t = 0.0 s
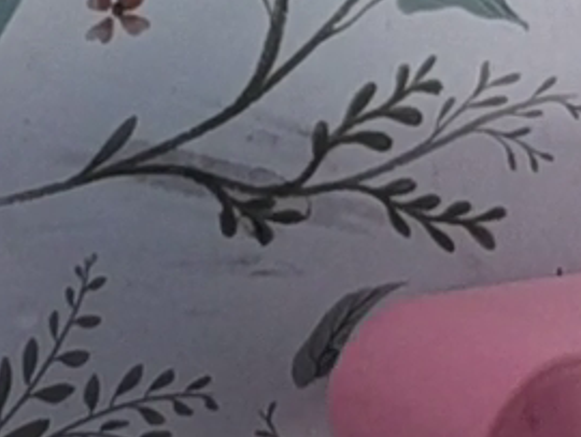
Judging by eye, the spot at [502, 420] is 7.5 cm from the camera.
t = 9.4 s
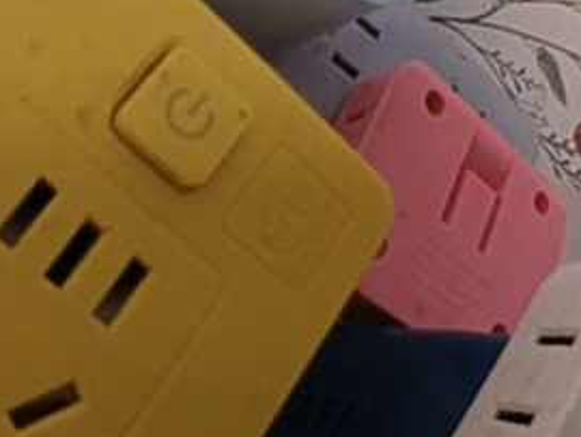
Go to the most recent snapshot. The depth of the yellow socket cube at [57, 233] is 7.1 cm.
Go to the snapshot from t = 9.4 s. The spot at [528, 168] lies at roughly 17.0 cm from the camera.
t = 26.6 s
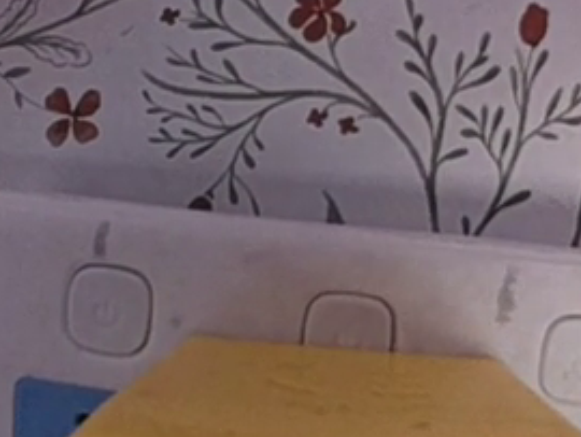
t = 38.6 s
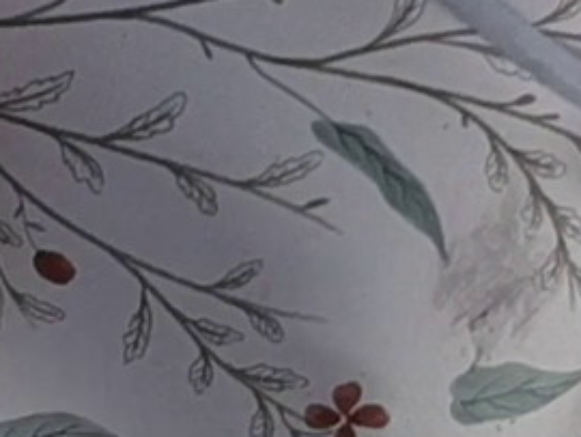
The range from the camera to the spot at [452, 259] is 13.7 cm.
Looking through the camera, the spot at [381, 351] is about 13.7 cm away.
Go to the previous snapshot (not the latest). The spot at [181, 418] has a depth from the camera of 7.3 cm.
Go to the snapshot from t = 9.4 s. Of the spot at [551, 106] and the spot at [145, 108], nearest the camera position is the spot at [145, 108].
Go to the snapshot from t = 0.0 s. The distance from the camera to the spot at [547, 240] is 13.6 cm.
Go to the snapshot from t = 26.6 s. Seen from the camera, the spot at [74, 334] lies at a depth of 12.4 cm.
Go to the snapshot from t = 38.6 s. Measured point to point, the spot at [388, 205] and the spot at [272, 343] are 3.4 cm apart.
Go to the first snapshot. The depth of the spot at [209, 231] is 11.5 cm.
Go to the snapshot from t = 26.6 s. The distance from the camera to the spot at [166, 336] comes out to 12.3 cm.
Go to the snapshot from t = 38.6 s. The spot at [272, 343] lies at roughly 13.6 cm from the camera.
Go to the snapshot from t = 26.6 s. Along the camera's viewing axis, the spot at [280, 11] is 15.2 cm out.
